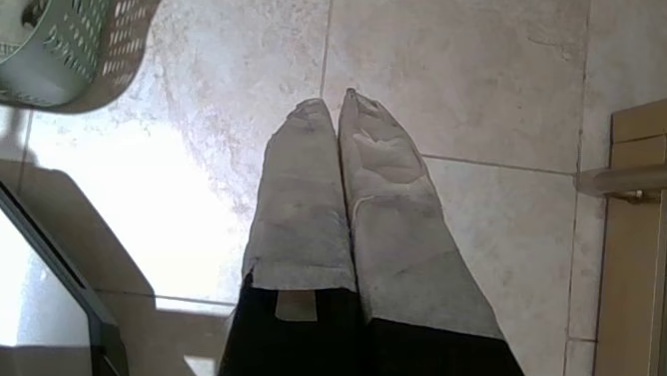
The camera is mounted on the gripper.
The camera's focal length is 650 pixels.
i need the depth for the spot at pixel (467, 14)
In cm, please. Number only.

82.7

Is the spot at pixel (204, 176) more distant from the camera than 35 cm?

yes

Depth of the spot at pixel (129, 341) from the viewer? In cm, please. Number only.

74.3

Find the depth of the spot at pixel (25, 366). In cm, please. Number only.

47.0

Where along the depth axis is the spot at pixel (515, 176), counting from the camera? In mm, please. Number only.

832

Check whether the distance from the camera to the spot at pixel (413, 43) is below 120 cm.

yes

